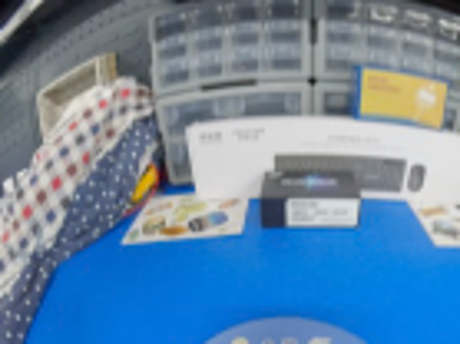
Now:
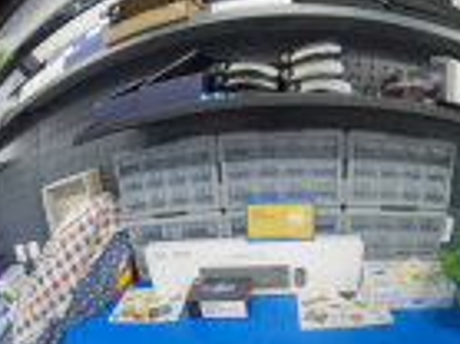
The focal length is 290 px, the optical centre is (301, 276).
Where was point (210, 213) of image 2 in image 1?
[292, 83]
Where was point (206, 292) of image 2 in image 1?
[292, 187]
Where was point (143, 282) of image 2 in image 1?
[175, 188]
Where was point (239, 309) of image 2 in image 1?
[350, 211]
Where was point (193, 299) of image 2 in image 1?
[272, 196]
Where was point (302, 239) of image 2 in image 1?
[429, 128]
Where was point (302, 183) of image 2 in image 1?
[423, 63]
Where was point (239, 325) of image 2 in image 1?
[344, 237]
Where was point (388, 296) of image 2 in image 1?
out of view
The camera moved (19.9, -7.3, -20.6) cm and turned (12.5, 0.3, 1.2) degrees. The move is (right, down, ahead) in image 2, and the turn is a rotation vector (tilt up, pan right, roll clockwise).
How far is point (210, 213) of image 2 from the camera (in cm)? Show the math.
In image 1: (292, 83)
Lens distortion: too large to triangulate
Depth by eye ≈ 67.0 cm
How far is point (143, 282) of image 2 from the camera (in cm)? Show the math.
In image 1: (175, 188)
Lens distortion: too large to triangulate
Depth by eye ≈ 76.4 cm
